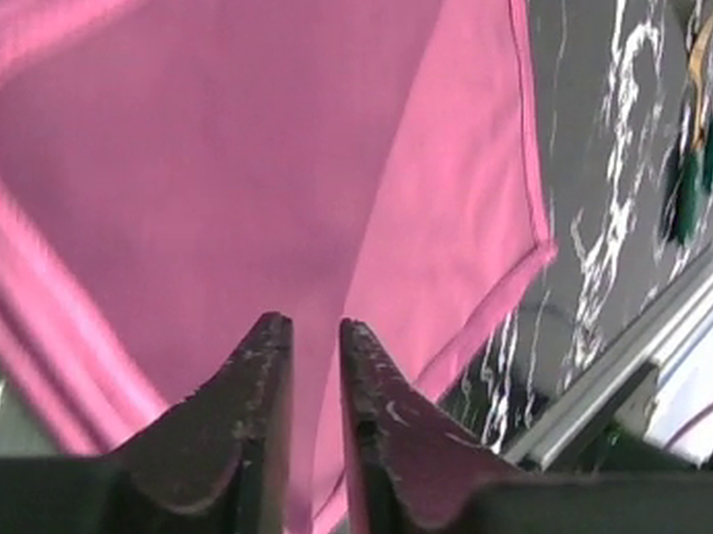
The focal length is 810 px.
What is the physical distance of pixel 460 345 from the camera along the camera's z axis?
1.232ft

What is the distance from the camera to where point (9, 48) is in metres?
0.167

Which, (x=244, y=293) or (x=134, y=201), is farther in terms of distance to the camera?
(x=244, y=293)

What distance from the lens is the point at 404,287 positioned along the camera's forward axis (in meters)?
0.323

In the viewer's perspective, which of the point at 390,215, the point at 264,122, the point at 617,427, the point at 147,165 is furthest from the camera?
the point at 617,427

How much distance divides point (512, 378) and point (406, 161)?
0.609ft

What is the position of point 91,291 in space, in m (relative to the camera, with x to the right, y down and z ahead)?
(-0.068, 0.006, 0.203)

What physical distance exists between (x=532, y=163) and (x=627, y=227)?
161 mm

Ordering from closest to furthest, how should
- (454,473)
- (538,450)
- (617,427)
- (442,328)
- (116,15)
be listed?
(454,473)
(116,15)
(442,328)
(538,450)
(617,427)

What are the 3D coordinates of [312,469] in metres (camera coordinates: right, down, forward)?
(-0.017, 0.077, 0.311)

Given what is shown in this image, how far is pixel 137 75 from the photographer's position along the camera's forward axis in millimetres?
195

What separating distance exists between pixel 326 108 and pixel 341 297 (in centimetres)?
7.3

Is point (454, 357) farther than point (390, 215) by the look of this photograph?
Yes

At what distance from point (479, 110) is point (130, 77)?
170 millimetres

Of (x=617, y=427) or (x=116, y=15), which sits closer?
(x=116, y=15)

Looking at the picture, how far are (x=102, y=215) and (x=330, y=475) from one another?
164mm

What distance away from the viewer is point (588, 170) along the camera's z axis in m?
0.434

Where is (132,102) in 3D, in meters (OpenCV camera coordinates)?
(-0.056, -0.041, 0.197)

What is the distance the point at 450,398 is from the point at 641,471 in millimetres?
216

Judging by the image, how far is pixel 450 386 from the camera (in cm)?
38.3

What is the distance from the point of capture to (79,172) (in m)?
0.190

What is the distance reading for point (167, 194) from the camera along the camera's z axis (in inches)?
8.47

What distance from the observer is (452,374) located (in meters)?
0.376
